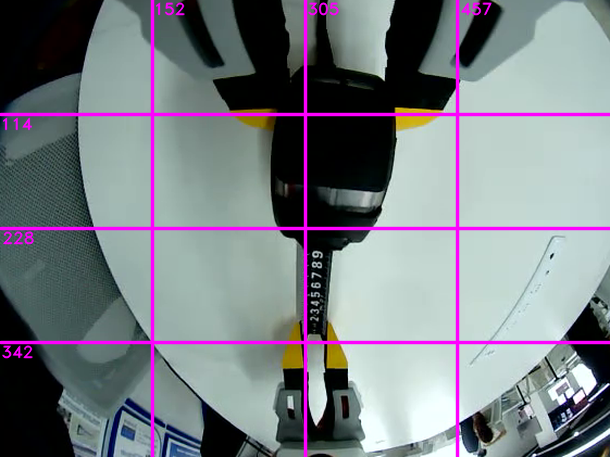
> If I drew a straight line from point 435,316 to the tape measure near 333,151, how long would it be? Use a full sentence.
Going straight from point 435,316 to the tape measure near 333,151 covers 24.6 cm.
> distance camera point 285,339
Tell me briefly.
The camera sees point 285,339 at a depth of 24.7 cm.
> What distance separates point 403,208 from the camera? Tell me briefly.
The camera is separated from point 403,208 by 16.5 cm.
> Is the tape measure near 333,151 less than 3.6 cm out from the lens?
No
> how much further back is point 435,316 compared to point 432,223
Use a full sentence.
The offset in depth of point 435,316 relative to point 432,223 is 5.6 cm.
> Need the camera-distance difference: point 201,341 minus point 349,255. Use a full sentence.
The camera's distance to point 201,341 is greater than its distance to point 349,255 by 7.8 cm.
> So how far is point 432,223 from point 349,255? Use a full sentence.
Measured point to point, point 432,223 and point 349,255 are 7.5 cm apart.
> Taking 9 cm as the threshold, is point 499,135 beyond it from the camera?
Yes
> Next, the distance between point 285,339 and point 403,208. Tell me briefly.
The Euclidean distance from point 285,339 to point 403,208 measures 19.5 cm.
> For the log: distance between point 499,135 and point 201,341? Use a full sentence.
Measured in 3D, the distance from point 499,135 to point 201,341 is 40.6 cm.
